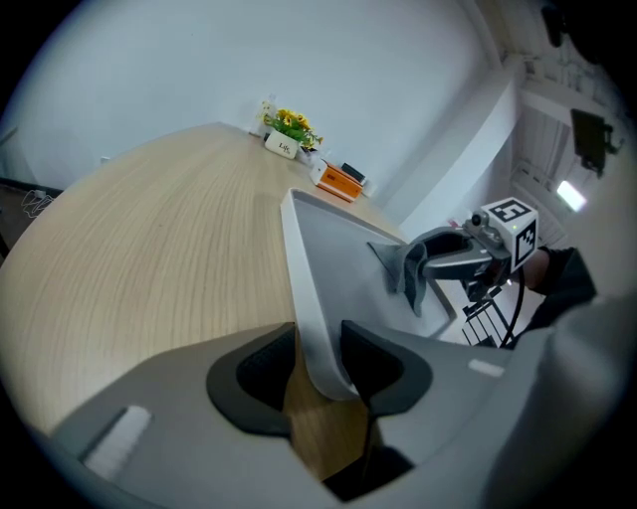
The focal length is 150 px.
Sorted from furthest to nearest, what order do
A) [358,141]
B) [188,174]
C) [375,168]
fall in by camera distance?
1. [375,168]
2. [358,141]
3. [188,174]

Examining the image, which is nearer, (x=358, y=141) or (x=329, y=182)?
(x=329, y=182)

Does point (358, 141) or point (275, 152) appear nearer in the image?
point (275, 152)

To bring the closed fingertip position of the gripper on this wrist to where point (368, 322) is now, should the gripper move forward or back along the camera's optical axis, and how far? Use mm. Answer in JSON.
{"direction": "forward", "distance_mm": 34}

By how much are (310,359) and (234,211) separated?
0.170 meters

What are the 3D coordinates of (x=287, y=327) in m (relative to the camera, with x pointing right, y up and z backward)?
(-0.020, -0.047, -0.087)

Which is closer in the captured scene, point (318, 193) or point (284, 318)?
point (284, 318)

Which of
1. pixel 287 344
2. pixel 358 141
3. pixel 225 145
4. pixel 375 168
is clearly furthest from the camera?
pixel 375 168

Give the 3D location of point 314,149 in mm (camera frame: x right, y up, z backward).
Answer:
(-22, 456, -586)

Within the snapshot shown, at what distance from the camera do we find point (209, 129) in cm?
35.1

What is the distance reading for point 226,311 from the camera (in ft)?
0.289

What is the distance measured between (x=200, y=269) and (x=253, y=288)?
4.4 centimetres

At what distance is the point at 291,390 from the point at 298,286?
0.074 metres

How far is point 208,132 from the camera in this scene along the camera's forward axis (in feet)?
1.065

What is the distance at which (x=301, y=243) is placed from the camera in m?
0.136

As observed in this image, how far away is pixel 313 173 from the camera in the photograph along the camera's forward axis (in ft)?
1.509

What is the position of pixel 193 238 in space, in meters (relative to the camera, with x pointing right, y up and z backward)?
(-0.110, 0.013, -0.109)

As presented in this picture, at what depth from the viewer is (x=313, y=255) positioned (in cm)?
16.4

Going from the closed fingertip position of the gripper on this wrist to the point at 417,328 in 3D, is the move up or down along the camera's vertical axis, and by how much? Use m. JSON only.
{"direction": "down", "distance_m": 0.054}

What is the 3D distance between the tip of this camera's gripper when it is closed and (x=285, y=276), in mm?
57

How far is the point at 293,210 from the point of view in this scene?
0.567 feet

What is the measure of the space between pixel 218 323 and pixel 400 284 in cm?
22.6

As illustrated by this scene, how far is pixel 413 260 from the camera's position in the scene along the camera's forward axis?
18.7cm

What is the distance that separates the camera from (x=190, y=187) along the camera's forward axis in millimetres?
145

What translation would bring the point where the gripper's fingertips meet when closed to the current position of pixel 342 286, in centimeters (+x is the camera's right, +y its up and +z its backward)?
(1.7, 1.7, -4.6)

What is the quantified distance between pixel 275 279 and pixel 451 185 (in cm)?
145.7

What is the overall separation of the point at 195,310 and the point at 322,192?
16.58 inches
